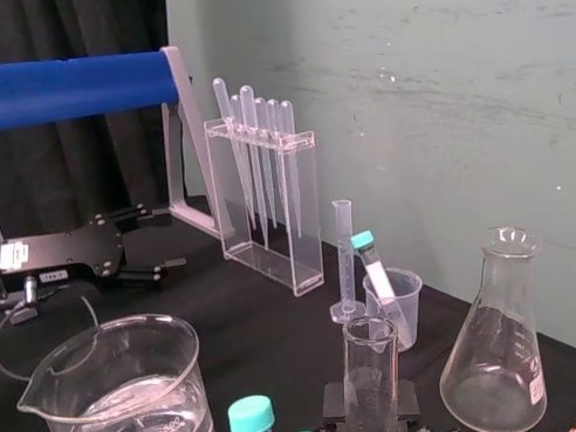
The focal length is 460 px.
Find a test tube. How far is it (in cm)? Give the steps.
Position in the image: (369, 379)
Opposite edges: (345, 404), (397, 403)
Span in the image = sqrt((397 - 345)^2 + (404 - 403)^2) = 52 px
True span ≈ 1.7 cm
Depth = focal length * true span / span in the image = 460 * 1.7 / 52 = 15.0 cm
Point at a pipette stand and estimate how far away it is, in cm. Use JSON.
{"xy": [273, 262], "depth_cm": 62.7}
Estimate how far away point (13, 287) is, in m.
0.394
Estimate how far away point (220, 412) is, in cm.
39.4
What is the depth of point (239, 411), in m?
0.224
